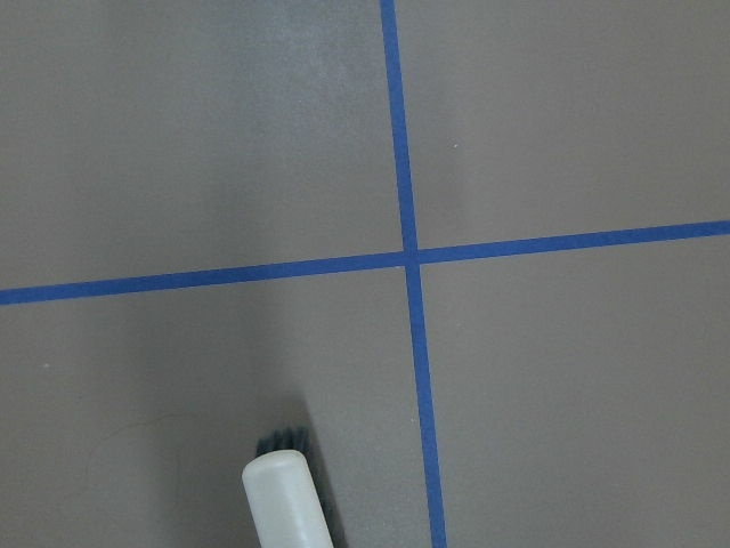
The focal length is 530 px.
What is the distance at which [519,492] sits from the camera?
0.354 meters

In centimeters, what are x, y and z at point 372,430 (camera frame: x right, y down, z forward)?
(0.4, 10.6, 35.2)

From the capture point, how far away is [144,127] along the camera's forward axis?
13.83 inches

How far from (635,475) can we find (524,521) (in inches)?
3.24

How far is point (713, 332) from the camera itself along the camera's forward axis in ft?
1.187

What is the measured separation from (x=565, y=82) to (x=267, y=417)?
304 millimetres

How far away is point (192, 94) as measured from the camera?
0.353 meters

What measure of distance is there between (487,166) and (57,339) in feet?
1.011

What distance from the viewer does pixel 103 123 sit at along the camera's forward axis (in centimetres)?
35.0

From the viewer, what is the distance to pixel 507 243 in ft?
1.175

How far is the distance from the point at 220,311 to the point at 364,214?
0.379ft

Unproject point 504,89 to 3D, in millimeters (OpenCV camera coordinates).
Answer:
(94, -125, 361)

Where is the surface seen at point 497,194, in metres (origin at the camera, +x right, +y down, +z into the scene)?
(0.089, -0.053, 0.359)

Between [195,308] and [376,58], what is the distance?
208mm

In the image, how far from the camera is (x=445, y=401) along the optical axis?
35.4cm

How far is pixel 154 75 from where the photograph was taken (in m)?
0.352

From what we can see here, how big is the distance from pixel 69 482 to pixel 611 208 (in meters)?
0.406

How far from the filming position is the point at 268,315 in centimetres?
35.1
